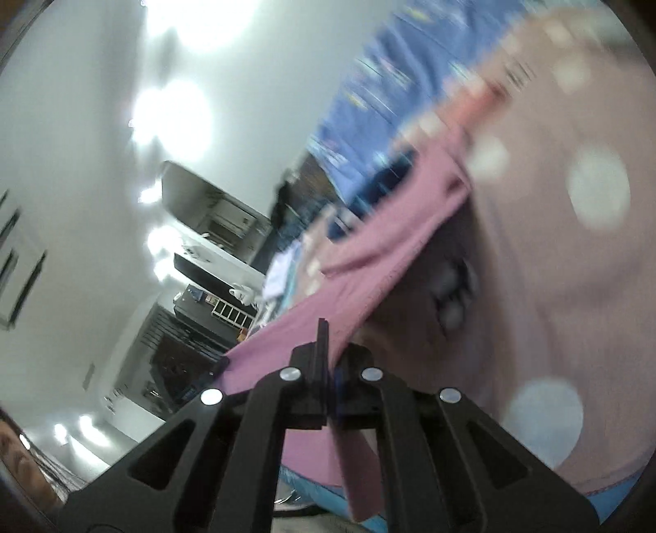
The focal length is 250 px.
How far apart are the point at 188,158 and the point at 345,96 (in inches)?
66.40

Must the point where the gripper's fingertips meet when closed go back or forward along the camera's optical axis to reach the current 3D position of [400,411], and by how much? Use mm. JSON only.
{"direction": "back", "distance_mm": 68}

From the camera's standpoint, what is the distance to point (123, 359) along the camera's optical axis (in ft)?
11.633

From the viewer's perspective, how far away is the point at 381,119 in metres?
1.076

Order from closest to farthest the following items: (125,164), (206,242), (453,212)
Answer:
(453,212) < (125,164) < (206,242)

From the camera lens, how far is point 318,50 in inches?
42.21

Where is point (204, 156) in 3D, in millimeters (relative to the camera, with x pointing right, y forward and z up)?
(-1128, 1938, 935)

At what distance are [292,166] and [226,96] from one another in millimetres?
762

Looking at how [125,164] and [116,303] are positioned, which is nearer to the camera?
[125,164]

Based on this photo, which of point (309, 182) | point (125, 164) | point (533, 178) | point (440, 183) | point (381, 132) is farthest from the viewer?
point (125, 164)

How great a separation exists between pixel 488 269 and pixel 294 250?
3.635ft

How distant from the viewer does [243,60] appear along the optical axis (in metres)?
1.206

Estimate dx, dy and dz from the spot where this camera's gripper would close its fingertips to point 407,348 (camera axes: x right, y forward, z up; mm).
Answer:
(87, 134, -64)

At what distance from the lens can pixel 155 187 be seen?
249.9cm

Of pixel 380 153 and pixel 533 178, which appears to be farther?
pixel 380 153

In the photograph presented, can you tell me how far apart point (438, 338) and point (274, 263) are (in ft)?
4.225

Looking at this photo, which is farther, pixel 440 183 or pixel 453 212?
pixel 440 183

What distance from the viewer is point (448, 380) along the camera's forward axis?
18.9 centimetres

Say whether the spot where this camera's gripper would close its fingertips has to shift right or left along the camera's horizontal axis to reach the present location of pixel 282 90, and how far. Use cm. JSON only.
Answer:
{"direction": "left", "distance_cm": 30.4}

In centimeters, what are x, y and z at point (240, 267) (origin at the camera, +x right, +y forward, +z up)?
(-126.0, 342.0, -10.1)

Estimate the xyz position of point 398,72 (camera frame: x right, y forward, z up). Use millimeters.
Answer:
(318, 888, 860)

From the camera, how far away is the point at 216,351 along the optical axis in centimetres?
497.5

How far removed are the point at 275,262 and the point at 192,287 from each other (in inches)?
153.09

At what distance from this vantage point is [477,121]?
13.30 inches

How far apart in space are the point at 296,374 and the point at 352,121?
1.354 meters

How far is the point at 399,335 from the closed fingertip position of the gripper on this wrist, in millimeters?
188

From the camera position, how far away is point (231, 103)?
4.873 ft
